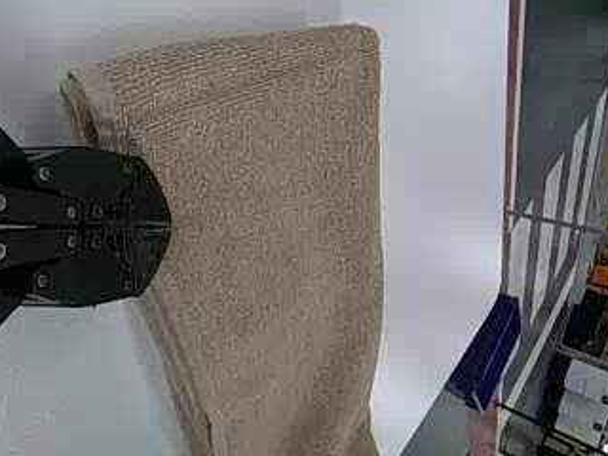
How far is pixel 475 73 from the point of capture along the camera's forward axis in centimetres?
43.7

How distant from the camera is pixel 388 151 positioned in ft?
1.19

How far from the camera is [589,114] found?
499.9 centimetres

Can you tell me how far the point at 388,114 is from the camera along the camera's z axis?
34.8cm

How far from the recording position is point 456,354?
63.0 cm

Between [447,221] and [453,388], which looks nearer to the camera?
[447,221]

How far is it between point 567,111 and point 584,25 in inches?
31.77

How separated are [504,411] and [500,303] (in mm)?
4035

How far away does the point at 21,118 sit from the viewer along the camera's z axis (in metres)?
0.17

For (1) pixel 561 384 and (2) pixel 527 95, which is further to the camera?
(1) pixel 561 384

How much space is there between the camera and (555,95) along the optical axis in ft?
12.40

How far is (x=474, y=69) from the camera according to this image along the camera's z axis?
1.419 ft

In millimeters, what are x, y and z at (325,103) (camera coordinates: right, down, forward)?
(14, -80, 263)

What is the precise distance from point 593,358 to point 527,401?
2.07m

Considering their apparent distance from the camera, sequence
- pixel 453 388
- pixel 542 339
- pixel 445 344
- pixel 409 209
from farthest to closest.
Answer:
1. pixel 542 339
2. pixel 453 388
3. pixel 445 344
4. pixel 409 209

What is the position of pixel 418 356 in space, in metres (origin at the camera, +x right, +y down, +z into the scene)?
(0.148, 0.166, 0.530)

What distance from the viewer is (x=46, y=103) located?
0.573ft

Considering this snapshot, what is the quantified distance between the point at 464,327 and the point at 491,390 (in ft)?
5.77

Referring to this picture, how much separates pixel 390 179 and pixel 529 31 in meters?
3.30

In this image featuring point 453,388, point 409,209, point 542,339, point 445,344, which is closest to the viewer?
point 409,209

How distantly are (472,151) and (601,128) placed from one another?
6679 millimetres

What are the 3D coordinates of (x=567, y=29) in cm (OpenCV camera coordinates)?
(233.2, -176.2, 359.0)

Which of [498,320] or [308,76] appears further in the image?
[498,320]
